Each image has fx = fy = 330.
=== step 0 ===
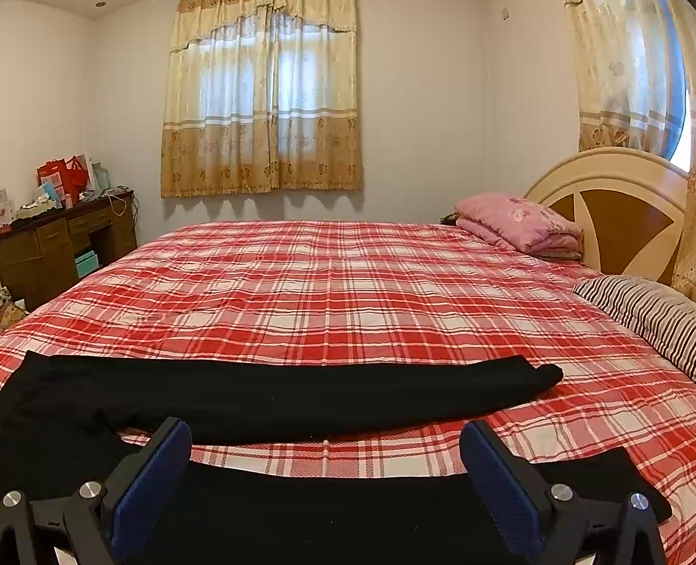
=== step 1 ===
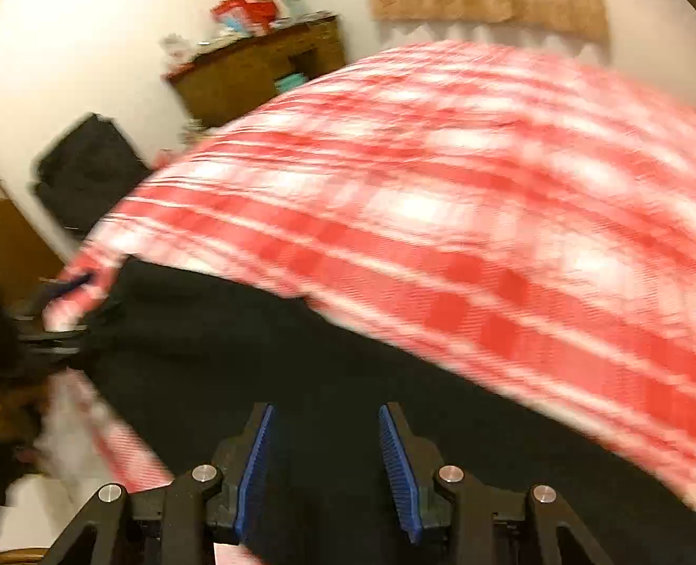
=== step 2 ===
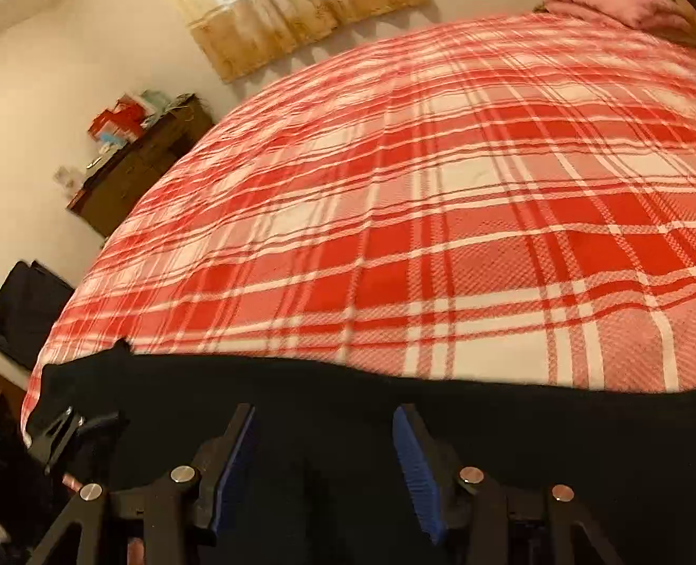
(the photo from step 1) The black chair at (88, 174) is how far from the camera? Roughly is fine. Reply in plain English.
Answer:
Close to 1234 mm.
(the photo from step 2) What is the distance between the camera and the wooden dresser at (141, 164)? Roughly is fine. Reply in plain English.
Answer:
Looks like 1613 mm.
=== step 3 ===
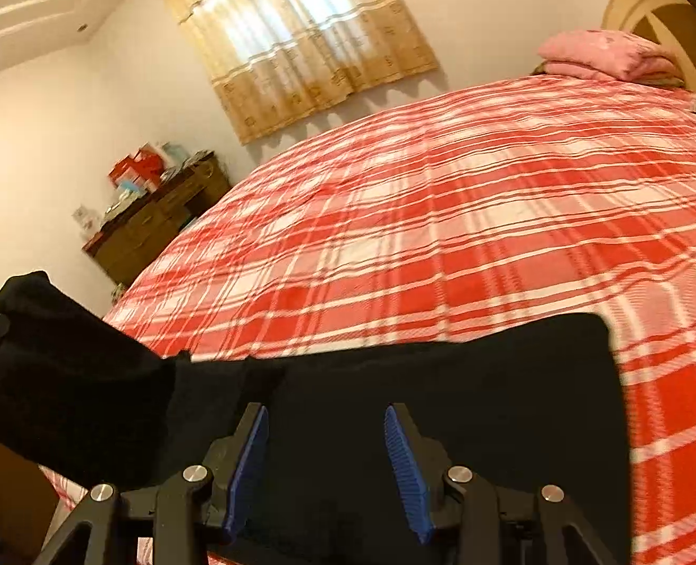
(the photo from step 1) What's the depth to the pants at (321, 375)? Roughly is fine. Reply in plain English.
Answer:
It's 196 mm away.
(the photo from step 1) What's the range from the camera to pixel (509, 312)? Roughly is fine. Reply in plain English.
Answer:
That's 201 mm.
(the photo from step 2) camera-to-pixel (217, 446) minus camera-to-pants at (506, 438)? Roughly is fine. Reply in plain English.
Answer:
Close to -21 mm.
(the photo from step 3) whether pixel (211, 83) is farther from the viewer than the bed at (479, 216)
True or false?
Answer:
True
